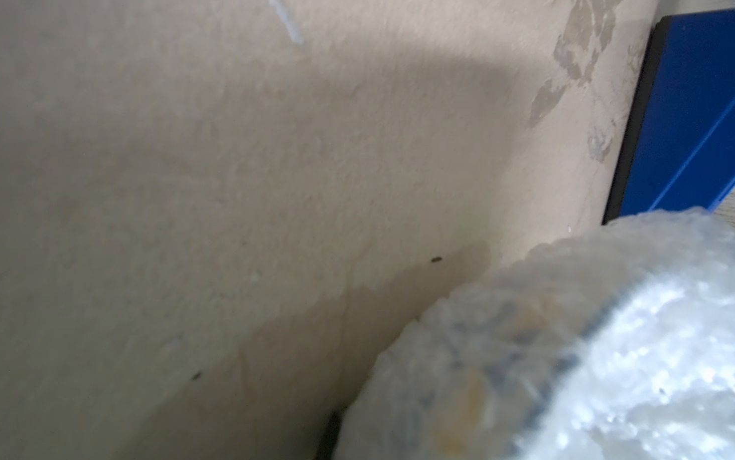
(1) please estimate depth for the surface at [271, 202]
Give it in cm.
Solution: 6.7 centimeters, roughly.
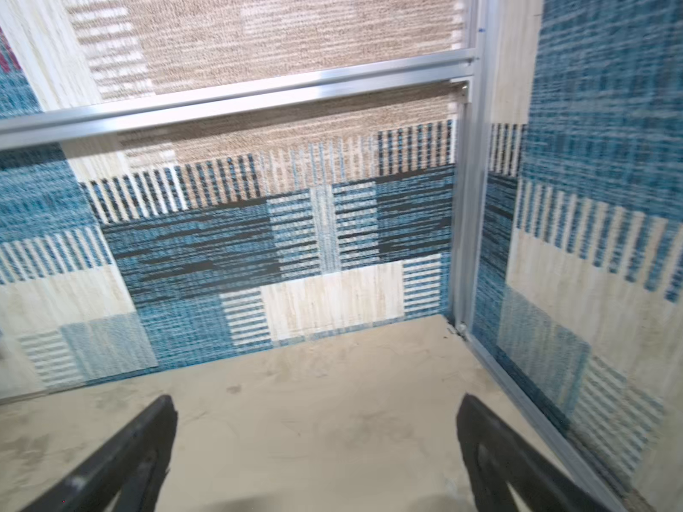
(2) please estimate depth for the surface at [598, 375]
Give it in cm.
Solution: 33.4 centimeters, roughly.
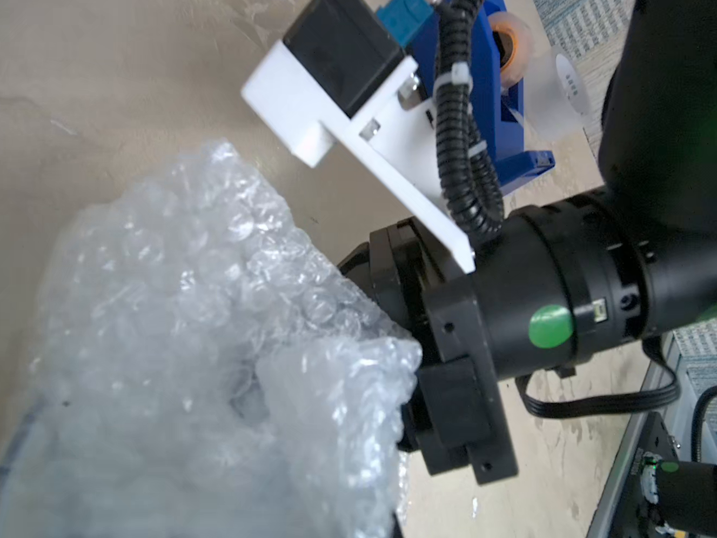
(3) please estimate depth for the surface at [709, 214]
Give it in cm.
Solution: 9.7 centimeters, roughly.
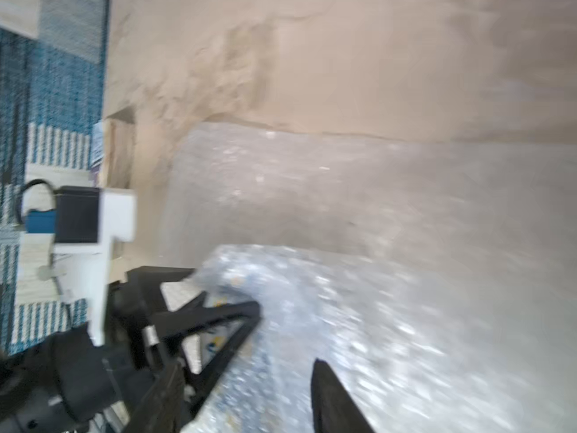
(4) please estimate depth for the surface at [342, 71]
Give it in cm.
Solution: 22.3 centimeters, roughly.
